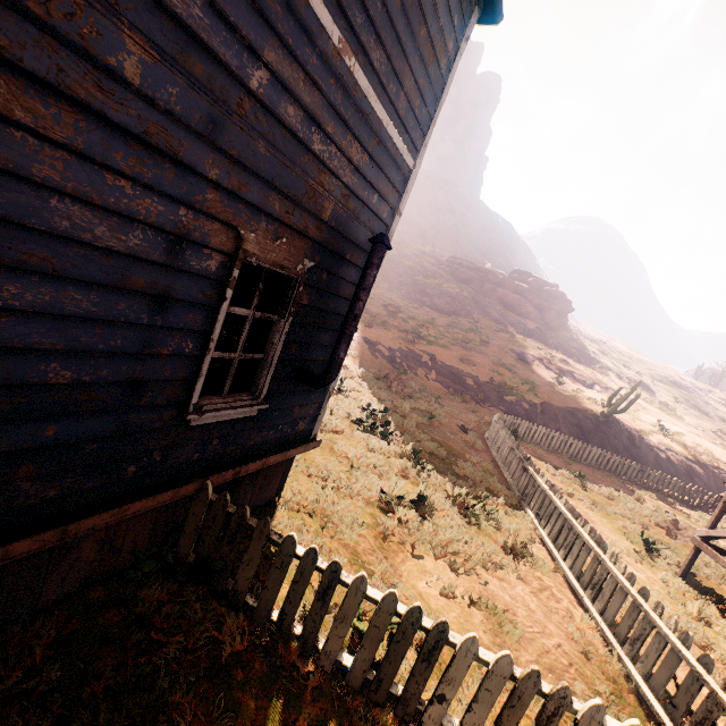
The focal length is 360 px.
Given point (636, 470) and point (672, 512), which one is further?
point (636, 470)

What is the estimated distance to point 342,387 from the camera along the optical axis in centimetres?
1258

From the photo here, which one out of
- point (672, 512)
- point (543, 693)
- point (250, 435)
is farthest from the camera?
point (672, 512)

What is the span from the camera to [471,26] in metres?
4.52

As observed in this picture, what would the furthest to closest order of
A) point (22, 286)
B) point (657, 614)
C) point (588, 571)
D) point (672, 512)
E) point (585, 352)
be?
1. point (585, 352)
2. point (672, 512)
3. point (588, 571)
4. point (657, 614)
5. point (22, 286)

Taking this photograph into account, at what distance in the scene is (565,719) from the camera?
3.84m

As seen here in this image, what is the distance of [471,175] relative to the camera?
75.4 metres

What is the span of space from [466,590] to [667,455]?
2179 centimetres

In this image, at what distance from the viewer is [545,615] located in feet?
17.3

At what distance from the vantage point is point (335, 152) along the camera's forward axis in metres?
3.41

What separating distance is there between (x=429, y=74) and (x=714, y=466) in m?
27.7

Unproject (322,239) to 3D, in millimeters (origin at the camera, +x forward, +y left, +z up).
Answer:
(3752, 416, 1272)

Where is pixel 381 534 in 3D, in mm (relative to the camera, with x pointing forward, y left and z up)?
(5438, -280, -2574)

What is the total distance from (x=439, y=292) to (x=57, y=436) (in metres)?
38.4

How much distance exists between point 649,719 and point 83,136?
7489mm

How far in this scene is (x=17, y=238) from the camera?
5.80 feet

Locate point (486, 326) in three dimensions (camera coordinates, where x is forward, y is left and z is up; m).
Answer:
(35.16, -11.92, 3.57)

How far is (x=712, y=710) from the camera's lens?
375 cm

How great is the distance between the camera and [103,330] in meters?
2.28

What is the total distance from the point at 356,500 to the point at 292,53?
19.2 feet

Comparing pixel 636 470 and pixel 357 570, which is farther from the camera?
pixel 636 470

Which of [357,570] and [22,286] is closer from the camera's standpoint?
[22,286]

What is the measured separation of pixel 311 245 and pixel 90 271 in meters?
2.00
